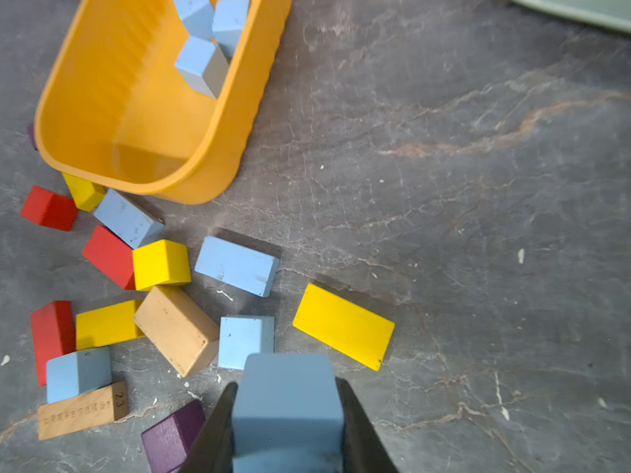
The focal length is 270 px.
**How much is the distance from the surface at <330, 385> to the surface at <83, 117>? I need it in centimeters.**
approx. 29 centimetres

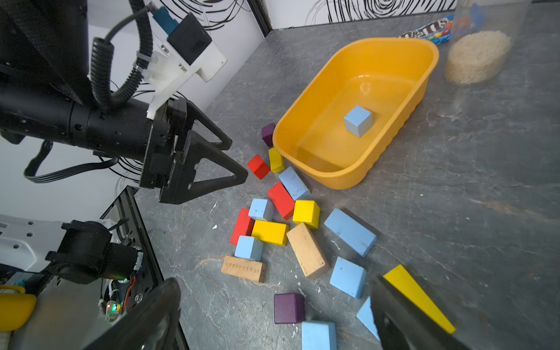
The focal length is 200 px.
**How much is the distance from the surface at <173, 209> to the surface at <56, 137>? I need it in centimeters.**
approx. 34 centimetres

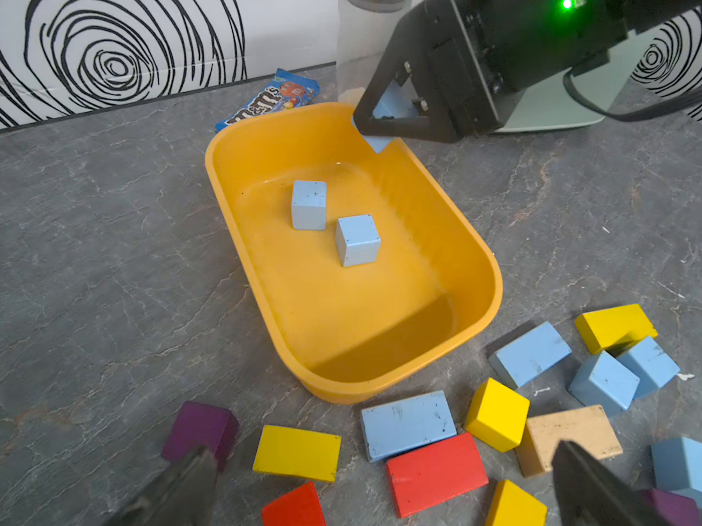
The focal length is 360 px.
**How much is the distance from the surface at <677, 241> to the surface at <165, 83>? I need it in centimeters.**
approx. 63 centimetres

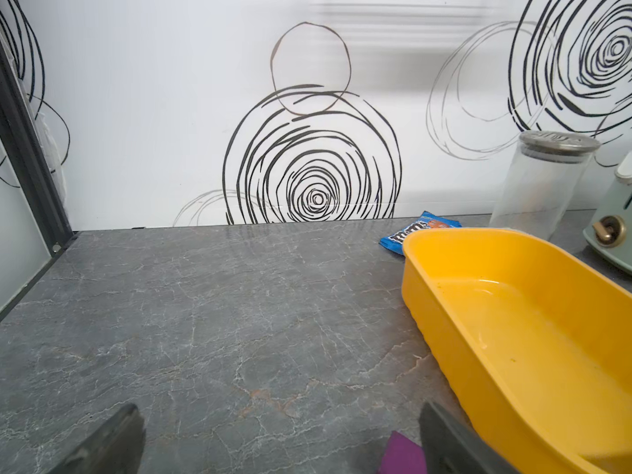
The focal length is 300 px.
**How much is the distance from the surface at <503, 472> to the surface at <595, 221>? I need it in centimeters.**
approx. 51 centimetres

